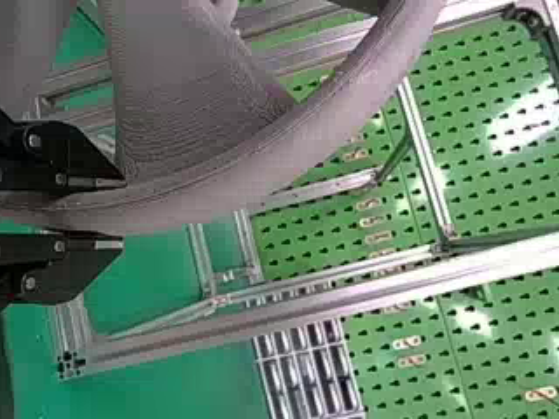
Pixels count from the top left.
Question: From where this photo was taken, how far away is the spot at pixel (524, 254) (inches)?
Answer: 10.0 in

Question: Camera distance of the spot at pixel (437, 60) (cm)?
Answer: 112.5 cm

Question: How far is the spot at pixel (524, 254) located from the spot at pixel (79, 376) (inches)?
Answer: 13.1 in

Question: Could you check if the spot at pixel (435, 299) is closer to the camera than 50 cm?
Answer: No

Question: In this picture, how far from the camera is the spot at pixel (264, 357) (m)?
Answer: 0.923 m

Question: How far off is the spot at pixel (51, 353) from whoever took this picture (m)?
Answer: 0.280 m

